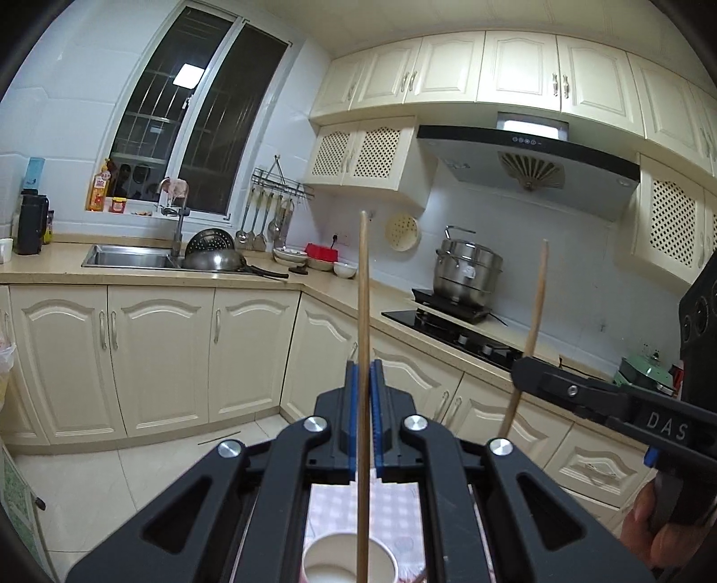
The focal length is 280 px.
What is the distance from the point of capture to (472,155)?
991mm

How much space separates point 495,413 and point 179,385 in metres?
1.17

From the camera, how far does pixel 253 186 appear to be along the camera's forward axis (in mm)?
1452

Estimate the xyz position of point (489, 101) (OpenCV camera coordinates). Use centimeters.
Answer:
(52.5, -81.7, 82.5)

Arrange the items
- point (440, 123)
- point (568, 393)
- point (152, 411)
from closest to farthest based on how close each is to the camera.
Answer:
point (568, 393) → point (152, 411) → point (440, 123)

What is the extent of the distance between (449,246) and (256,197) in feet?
3.77

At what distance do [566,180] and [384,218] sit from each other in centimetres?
109.2

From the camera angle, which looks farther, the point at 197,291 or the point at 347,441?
the point at 197,291

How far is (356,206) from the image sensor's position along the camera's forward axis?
179.8cm

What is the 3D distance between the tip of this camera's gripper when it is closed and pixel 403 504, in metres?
0.34

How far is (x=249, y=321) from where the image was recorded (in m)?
1.11

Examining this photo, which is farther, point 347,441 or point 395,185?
point 395,185

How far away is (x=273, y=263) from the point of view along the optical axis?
1530 mm

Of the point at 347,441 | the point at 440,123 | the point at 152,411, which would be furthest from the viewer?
the point at 440,123

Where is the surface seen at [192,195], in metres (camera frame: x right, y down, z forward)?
(-0.955, -0.590, 1.269)

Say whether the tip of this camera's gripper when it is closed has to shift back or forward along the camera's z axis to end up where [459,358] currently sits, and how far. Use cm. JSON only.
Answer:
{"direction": "forward", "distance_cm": 68.2}

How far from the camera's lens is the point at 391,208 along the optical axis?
63.95 inches

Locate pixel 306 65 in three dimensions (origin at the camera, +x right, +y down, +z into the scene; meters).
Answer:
(-0.363, -1.561, 1.313)

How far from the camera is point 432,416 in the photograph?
86.3cm

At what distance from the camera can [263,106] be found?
1.32 meters

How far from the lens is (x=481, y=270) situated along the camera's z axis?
100.0 centimetres

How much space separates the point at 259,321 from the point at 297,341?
22.6cm

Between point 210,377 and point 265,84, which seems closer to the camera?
point 210,377

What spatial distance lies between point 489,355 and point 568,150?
0.77 m

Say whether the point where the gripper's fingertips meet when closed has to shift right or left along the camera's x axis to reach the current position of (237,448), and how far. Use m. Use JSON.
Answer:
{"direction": "left", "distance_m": 0.035}

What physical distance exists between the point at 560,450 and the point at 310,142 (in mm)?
2065

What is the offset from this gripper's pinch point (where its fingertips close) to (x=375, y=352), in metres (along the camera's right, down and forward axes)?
(0.054, 0.159, 0.887)
